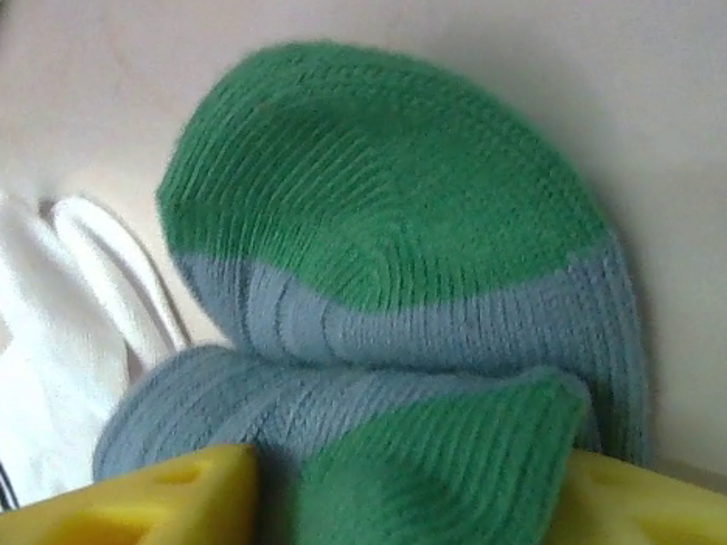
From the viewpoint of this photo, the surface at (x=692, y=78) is 68 mm away.
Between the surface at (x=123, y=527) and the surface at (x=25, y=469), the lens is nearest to the surface at (x=123, y=527).
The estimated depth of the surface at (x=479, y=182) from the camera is 86 mm.
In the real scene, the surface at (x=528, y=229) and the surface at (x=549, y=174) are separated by 8 mm, point to point.
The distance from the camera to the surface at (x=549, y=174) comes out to 81 mm.
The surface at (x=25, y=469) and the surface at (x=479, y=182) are 299 mm apart.
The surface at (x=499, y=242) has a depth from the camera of 86 mm.
